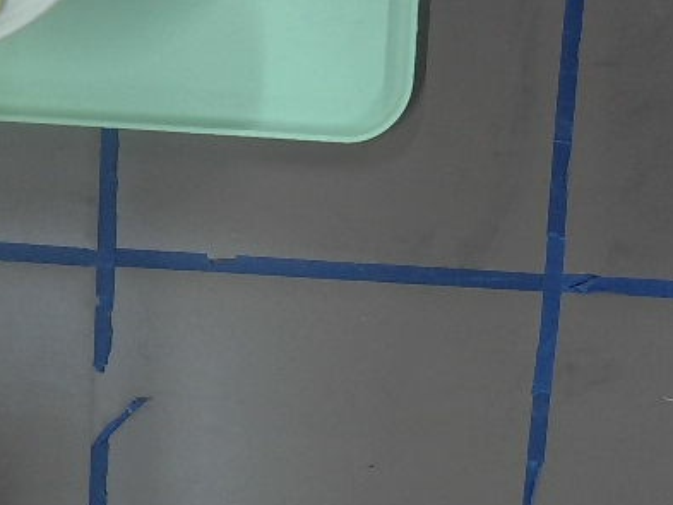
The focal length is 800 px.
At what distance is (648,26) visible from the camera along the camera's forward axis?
16.53 inches

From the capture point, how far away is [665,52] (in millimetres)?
420

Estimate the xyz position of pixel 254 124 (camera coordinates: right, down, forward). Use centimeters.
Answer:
(-4.3, -6.7, 42.5)

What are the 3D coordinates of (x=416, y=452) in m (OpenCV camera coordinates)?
(0.045, 0.111, 0.434)

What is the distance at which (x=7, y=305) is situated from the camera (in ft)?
1.430

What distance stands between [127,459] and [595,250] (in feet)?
0.921

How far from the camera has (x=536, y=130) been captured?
42.4 centimetres

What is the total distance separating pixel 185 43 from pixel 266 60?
0.139ft

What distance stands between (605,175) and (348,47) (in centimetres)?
15.3

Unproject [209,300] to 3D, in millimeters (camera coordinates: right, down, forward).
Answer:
(-68, 26, 433)

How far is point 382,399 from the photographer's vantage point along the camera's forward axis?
0.433m

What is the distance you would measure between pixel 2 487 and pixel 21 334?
8.7 centimetres

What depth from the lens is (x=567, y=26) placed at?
1.381ft

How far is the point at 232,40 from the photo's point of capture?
16.65 inches

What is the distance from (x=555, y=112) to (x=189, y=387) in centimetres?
24.7

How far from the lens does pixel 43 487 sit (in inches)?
17.34

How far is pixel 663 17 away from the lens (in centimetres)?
41.9

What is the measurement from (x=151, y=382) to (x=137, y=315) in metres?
0.037
